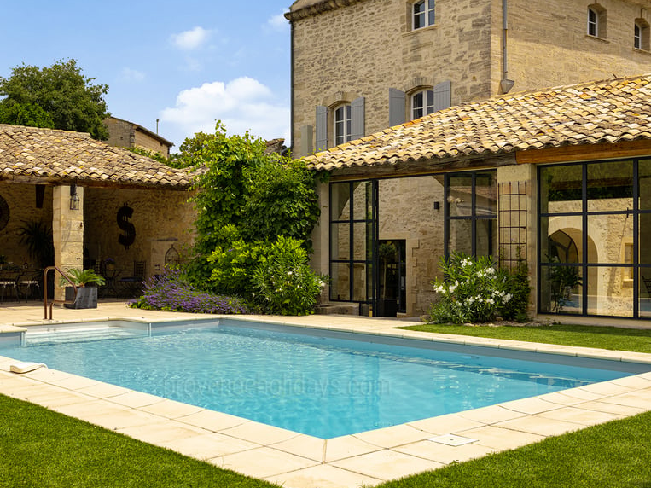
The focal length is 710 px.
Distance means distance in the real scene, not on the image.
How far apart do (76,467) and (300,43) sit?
18470 millimetres

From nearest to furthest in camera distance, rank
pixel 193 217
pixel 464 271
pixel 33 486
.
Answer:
1. pixel 33 486
2. pixel 464 271
3. pixel 193 217

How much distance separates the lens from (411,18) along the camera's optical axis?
1836 cm

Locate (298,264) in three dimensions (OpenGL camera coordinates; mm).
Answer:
(-521, -398, -13507)

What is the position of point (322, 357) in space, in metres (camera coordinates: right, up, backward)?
(-0.04, -1.47, -9.24)

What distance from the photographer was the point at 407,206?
17744 millimetres

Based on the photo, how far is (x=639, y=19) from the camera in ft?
65.1

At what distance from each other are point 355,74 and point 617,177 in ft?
28.9

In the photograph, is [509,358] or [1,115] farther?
[1,115]

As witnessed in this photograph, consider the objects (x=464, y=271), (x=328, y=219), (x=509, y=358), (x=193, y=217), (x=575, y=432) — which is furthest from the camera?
(x=193, y=217)

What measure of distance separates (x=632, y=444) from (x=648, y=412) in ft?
3.34

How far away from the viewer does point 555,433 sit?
15.3 feet

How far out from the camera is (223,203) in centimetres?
1465

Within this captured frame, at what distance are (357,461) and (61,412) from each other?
2.30m

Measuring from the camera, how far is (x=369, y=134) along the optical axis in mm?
19094

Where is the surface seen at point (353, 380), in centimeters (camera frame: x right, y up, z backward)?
(30, -146, -761)

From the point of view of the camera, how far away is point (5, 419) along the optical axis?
4.70 metres

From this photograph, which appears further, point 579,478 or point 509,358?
point 509,358

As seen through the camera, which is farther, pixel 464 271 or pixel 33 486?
pixel 464 271

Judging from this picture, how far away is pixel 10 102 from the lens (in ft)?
125

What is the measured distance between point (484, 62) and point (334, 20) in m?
5.17

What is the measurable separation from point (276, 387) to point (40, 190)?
13.9m

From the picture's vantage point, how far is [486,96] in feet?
54.1
